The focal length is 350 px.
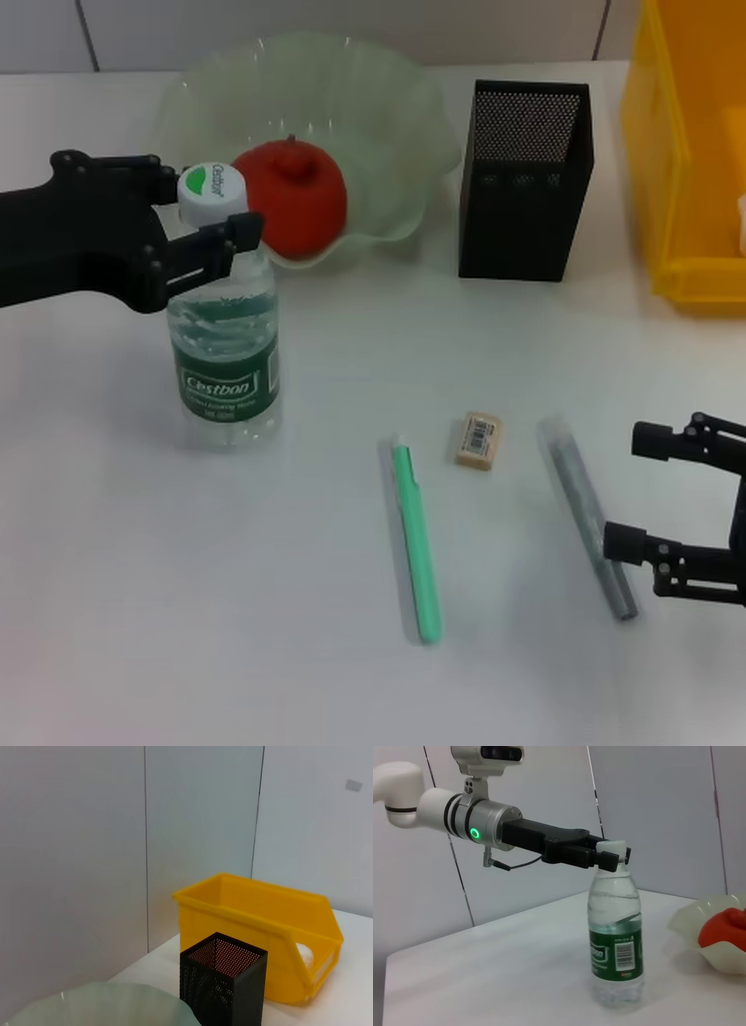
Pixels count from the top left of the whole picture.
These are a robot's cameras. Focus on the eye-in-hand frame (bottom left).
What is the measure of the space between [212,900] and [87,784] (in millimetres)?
285

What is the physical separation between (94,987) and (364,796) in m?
0.633

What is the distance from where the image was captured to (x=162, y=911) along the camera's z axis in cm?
61.9

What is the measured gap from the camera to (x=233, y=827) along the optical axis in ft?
2.522

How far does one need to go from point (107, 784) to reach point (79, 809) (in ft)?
0.180

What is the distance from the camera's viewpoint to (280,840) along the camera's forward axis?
0.841 m

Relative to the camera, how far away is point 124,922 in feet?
1.783

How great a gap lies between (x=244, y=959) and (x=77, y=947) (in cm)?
22.0

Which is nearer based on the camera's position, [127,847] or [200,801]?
[127,847]

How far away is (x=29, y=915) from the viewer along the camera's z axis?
408 millimetres

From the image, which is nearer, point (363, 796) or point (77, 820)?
point (77, 820)

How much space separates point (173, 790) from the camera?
56.9 centimetres

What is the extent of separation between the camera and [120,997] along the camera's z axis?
0.425m

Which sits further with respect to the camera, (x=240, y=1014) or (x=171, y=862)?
(x=171, y=862)

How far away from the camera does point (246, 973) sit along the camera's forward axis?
14.42 inches

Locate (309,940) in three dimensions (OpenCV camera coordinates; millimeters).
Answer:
(196, 82, 552)

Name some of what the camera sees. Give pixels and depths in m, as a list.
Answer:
- trash can [256, 922]: 0.458 m
- pen holder [224, 985]: 0.360 m

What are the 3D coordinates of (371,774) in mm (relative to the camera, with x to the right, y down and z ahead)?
(372, -222, 704)
